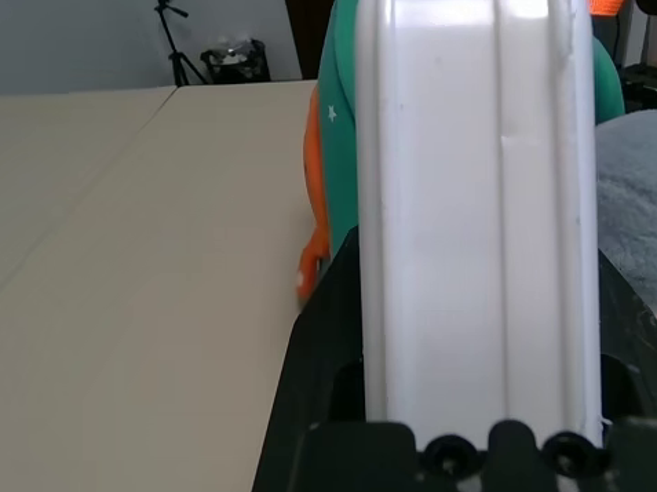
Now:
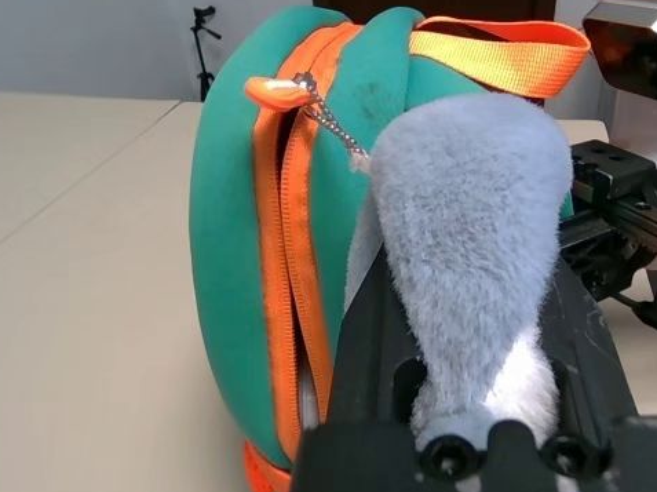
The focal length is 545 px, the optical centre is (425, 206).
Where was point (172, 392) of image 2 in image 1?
[248, 351]
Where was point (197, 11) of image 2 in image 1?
out of view
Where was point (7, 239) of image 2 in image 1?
[48, 233]
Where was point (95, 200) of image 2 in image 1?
[123, 187]
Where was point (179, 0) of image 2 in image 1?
out of view
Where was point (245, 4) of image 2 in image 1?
out of view
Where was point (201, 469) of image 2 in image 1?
hidden
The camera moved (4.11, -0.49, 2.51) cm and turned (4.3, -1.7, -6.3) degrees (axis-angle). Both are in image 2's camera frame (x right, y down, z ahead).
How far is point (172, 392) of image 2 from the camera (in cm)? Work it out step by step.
In image 1: (248, 351)
Lens distortion: small
Without the rotation = (248, 351) rotated by (-4.3, 1.7, 6.3) degrees = (245, 374)
Parallax in x = 245 - 172 = 73 px
Pixels from centre = 245 - 425 = -180 px
Depth = (focal length * move right - pixels from centre * move ahead) / parallax = (545 * 4.11 - (-180) * 2.51) / 73 = (2239.95 - (-451.8)) / 73 = 2691.75 / 73 = 36.9 cm
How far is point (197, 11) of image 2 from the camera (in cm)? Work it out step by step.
In image 1: out of view, so can't triangulate
Depth ≈ 273.1 cm
